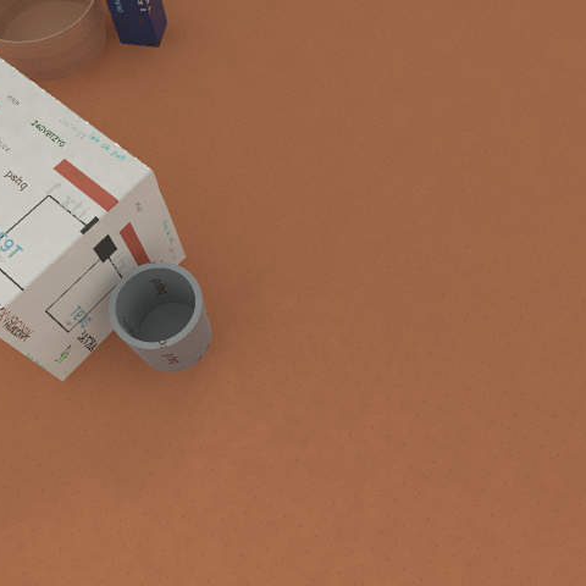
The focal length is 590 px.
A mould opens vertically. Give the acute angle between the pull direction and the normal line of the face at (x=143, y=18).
90 degrees
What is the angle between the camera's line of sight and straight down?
23 degrees
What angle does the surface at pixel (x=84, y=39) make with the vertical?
7 degrees
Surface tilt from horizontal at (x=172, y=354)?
88 degrees
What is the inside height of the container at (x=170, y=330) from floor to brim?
44 mm
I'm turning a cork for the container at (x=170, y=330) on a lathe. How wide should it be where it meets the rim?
41 mm
